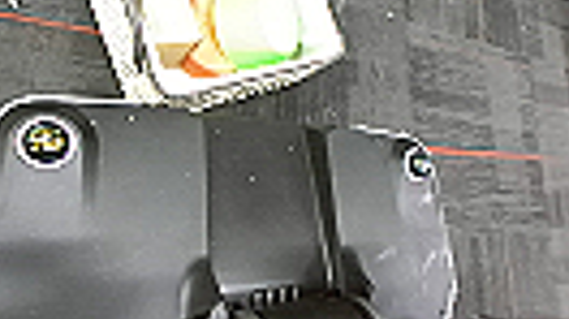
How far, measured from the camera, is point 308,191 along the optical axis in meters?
0.593

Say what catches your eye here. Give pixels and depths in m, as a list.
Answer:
- basket [221, 23]: 0.706 m
- floor [519, 66]: 1.432 m

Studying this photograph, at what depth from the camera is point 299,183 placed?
59.0cm

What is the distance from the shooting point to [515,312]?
1204 mm

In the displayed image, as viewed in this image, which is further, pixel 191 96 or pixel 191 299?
pixel 191 96

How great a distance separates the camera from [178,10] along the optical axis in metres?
0.619

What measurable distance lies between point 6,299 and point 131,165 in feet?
0.565

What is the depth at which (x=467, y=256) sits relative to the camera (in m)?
1.133

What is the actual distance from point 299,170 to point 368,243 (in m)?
0.150

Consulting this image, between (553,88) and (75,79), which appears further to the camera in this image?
(553,88)

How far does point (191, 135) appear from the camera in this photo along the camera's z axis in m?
0.481

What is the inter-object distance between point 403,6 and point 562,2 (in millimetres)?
1021

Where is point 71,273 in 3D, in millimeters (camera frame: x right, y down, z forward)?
(-214, 115, 378)

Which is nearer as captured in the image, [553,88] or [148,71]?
[148,71]

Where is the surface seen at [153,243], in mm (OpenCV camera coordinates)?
(-147, 94, 426)

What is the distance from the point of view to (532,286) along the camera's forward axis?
1.272m

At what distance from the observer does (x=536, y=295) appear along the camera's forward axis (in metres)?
1.277

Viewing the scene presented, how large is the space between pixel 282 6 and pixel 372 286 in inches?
20.86
